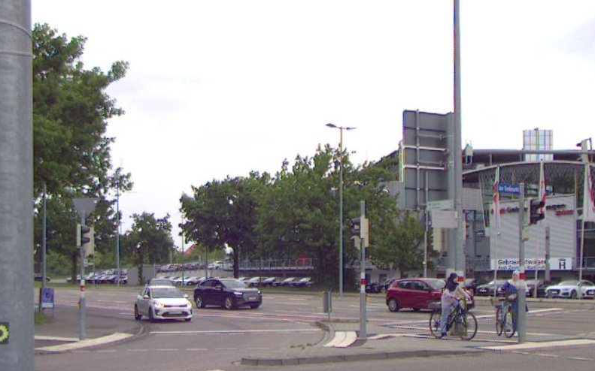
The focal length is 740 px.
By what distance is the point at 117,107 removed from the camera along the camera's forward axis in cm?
2699

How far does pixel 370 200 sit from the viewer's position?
65.6 meters

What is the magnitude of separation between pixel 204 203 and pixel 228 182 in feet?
10.0

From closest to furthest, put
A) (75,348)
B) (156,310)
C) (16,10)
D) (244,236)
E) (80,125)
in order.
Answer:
(16,10) → (75,348) → (80,125) → (156,310) → (244,236)

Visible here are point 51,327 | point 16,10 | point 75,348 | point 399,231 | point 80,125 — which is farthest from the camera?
point 399,231

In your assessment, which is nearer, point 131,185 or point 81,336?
point 81,336

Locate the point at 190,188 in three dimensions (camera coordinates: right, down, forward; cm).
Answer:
(-1122, 30, 7693)

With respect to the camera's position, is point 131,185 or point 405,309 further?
point 131,185

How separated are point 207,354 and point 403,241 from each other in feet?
157

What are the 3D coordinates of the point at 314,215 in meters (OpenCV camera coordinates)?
(1.32, 2.45, 62.20)

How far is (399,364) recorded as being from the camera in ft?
38.5

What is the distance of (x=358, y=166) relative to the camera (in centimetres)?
6472

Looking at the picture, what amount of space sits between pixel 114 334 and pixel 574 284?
3591 centimetres

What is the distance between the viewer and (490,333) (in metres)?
18.2

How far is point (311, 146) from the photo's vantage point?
6590 centimetres

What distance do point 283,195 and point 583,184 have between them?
80.1ft

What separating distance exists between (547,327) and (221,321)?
10882mm

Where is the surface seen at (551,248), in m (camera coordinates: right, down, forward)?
(22.69, 5.63, 69.89)

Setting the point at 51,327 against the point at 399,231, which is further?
the point at 399,231

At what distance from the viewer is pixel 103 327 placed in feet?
72.1

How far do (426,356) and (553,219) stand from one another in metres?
60.6

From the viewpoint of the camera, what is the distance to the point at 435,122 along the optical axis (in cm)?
2324

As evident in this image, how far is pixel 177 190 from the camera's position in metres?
72.0
